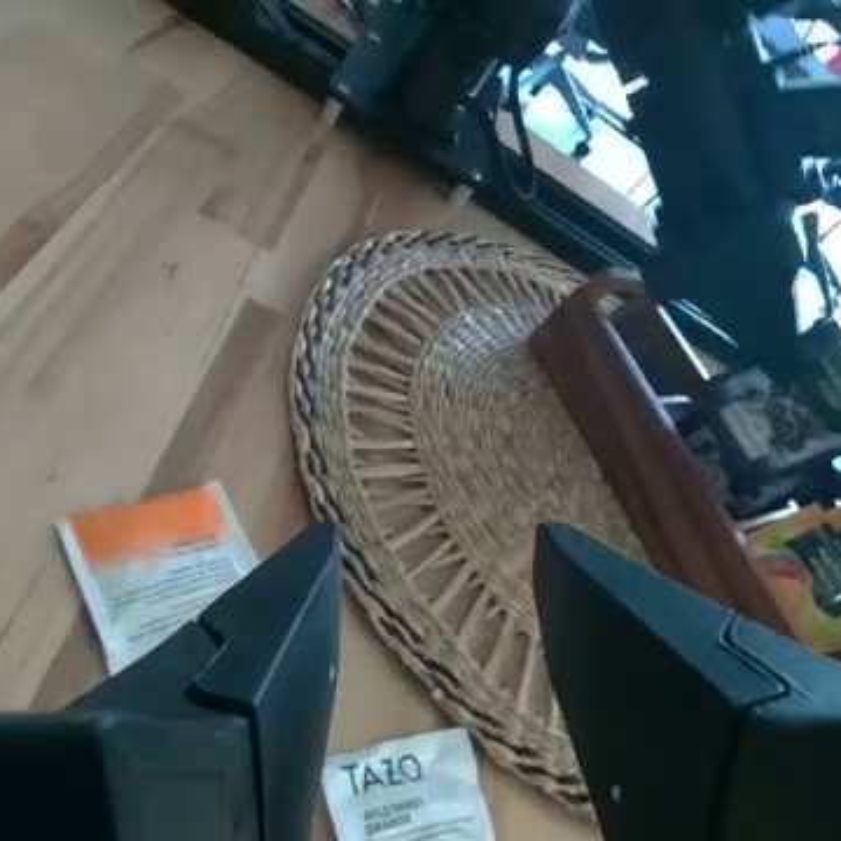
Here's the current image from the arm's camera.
As far as I can tell, the dark tea sachet near (x=779, y=421) is 39 centimeters from the camera.
Compared with the jaws, the dark tea sachet near (x=779, y=421) is off to the right.
